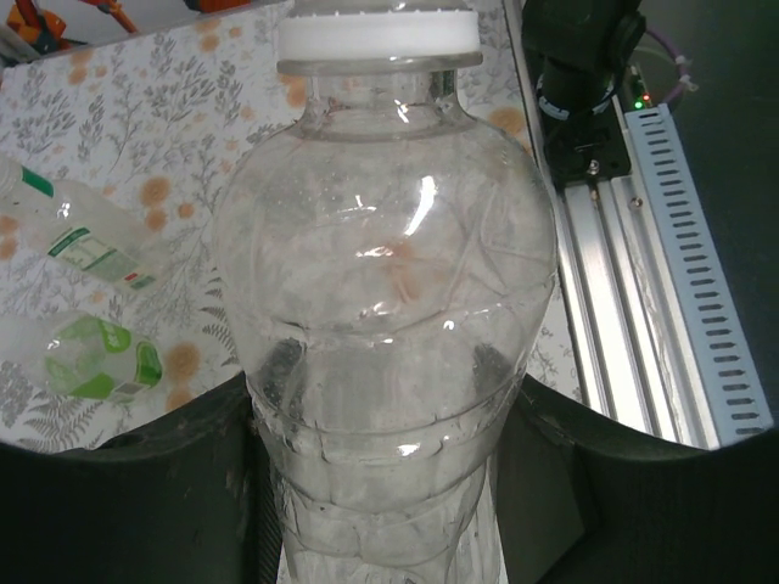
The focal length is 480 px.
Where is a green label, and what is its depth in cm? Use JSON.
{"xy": [150, 368], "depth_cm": 43.8}
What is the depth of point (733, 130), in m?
0.441
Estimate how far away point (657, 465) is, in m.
0.044
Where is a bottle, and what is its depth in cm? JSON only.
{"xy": [77, 228], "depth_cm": 40.5}
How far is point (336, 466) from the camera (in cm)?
7.6
